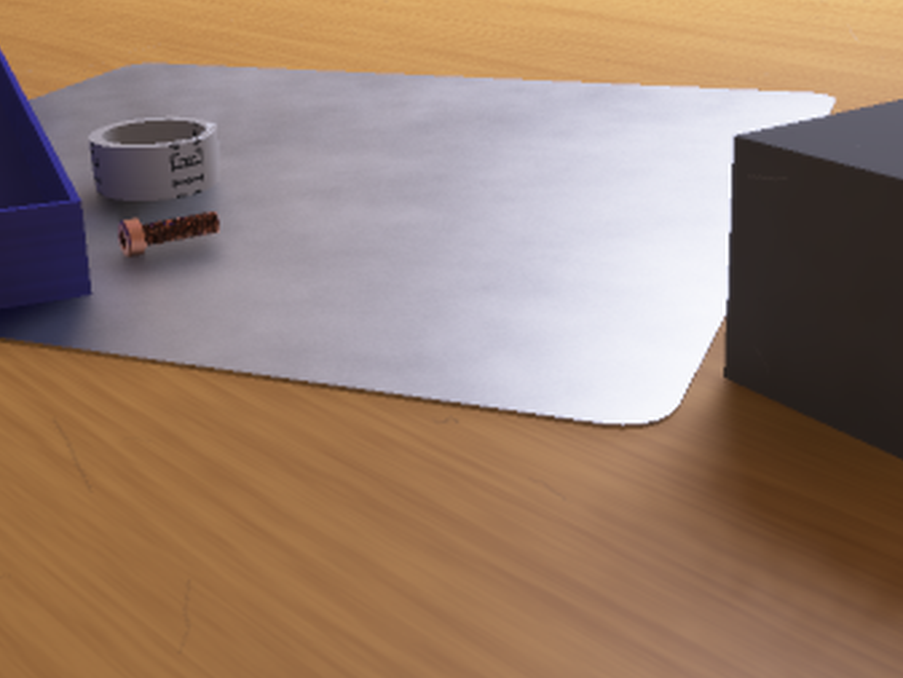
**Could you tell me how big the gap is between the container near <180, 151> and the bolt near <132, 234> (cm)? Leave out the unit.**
4

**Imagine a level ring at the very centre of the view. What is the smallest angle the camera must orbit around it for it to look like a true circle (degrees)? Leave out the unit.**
68

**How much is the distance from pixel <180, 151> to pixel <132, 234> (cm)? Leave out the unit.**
6

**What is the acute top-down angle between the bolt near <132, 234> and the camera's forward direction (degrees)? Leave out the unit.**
59

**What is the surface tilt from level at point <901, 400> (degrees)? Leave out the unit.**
90

